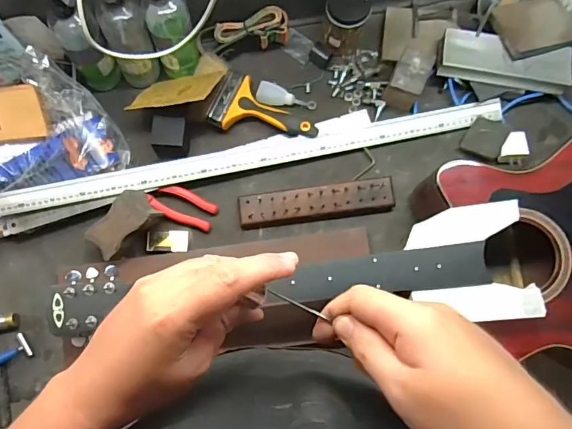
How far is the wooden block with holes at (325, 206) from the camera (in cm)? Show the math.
Opposite edges: (238, 213), (394, 194)
Actual span ≈ 25.7 cm
Span in the image = √((394 − 238)² + (213 − 194)²) = 157 px
Focal length ≈ 430 px
Distance = focal length × actual span / span in the image = 430 × 25.7 / 157 = 70.4 cm
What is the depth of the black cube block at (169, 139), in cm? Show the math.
Opposite edges: (168, 115), (168, 159)
Actual span ≈ 7.2 cm
Span in the image = 159 − 115 = 44 px
Distance = focal length × actual span / span in the image = 430 × 7.2 / 44 = 70.4 cm
